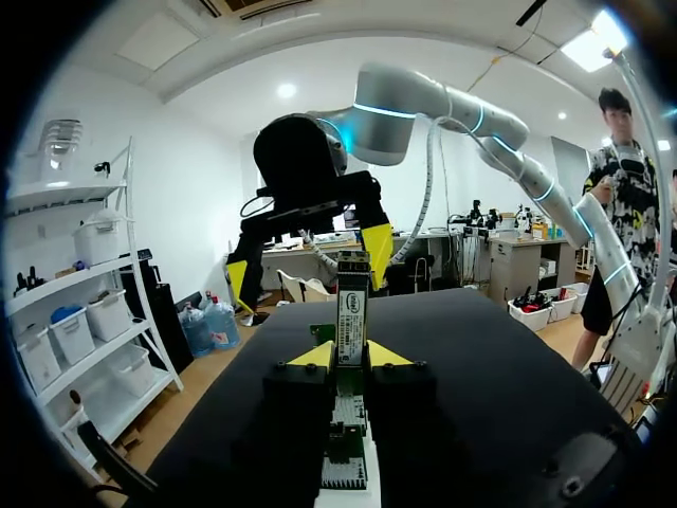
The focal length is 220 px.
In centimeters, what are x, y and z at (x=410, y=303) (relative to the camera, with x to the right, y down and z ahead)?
(19.0, 13.6, 65.5)

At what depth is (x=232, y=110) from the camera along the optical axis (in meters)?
2.029

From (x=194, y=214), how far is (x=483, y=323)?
268.8cm

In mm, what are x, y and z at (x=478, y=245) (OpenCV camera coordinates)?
(1485, -160, 2242)

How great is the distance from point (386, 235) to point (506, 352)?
1.294 feet

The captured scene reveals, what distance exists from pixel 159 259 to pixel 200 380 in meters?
1.152

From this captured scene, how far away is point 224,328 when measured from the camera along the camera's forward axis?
1.665 metres

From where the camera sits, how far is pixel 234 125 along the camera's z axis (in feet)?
8.069

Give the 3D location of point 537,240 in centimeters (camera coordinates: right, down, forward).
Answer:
(172.5, -16.6, 148.6)

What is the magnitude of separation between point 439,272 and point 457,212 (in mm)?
899

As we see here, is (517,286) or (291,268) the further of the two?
(291,268)

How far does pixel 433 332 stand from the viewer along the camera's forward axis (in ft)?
1.545

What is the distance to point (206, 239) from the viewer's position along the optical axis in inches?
88.27

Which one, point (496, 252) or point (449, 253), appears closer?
point (496, 252)

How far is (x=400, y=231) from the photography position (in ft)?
9.086

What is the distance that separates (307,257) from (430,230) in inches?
67.70

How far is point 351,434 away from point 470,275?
292.8 cm

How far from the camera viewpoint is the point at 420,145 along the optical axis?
2757mm

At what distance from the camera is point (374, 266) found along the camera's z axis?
139 mm

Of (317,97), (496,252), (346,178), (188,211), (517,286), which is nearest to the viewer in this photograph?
(346,178)

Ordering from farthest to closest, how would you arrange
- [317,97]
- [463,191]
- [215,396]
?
[463,191] > [317,97] > [215,396]

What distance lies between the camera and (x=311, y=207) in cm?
20.0

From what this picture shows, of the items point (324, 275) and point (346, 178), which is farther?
point (324, 275)
